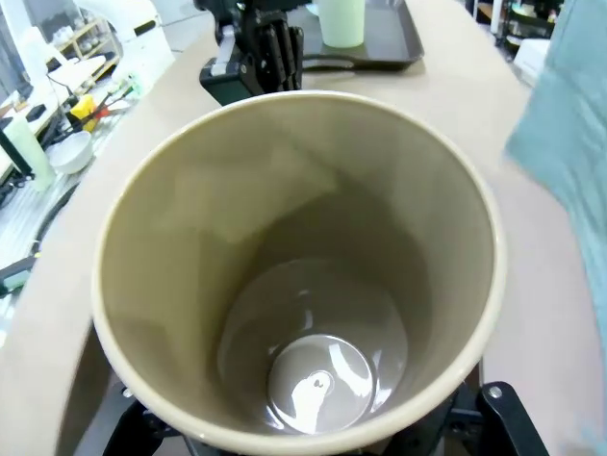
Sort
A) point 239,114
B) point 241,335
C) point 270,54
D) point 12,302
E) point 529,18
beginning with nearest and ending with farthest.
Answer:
point 239,114, point 241,335, point 270,54, point 12,302, point 529,18

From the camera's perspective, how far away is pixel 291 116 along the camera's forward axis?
0.117m

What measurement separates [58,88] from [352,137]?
3.861ft

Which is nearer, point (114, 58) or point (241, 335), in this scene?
point (241, 335)

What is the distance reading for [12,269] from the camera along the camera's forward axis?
0.448 metres

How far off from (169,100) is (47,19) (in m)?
3.247

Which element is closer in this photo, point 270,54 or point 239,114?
point 239,114

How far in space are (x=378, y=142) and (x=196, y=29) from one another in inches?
155.31

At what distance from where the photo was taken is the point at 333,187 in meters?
0.134

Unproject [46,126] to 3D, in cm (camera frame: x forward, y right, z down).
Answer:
(77.9, -73.6, -29.4)

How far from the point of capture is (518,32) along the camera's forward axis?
82.01 inches

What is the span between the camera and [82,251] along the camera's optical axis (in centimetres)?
32.1

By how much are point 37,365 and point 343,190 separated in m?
0.326

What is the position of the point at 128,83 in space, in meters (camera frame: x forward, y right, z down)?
(0.756, -0.444, -0.368)

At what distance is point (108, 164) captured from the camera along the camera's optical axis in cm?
40.7

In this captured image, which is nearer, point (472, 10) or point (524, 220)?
point (524, 220)

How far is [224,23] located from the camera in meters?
0.179

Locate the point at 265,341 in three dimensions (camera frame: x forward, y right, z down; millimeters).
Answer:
(159, -18, 54)

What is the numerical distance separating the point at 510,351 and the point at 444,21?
24.51 inches

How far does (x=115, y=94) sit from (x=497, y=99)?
2.720ft

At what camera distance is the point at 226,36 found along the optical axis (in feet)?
0.586

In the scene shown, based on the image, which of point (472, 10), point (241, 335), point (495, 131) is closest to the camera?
point (241, 335)

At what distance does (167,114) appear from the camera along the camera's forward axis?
17.97 inches
